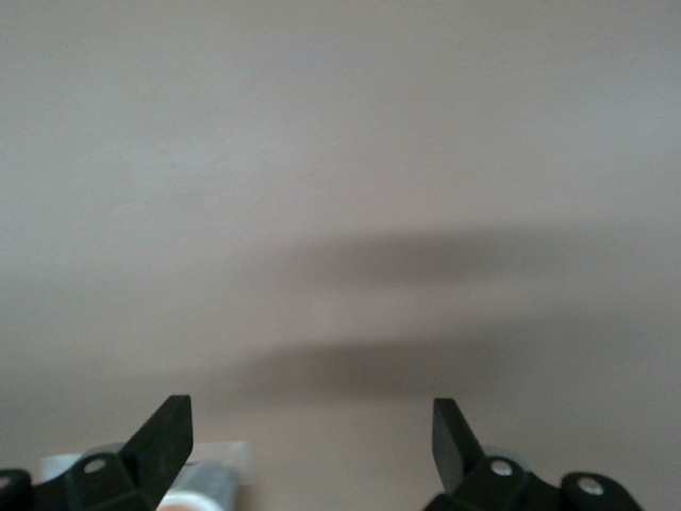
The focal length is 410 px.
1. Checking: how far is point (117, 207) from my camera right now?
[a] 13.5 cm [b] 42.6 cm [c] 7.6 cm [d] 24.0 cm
[d]
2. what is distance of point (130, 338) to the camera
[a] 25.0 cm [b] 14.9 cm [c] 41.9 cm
[a]
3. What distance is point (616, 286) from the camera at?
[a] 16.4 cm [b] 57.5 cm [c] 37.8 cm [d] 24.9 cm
[d]
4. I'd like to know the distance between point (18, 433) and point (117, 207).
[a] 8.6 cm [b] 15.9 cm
[b]
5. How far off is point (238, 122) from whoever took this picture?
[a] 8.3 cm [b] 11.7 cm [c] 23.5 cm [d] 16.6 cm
[c]
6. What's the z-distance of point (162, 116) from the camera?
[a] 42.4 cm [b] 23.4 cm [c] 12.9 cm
[b]
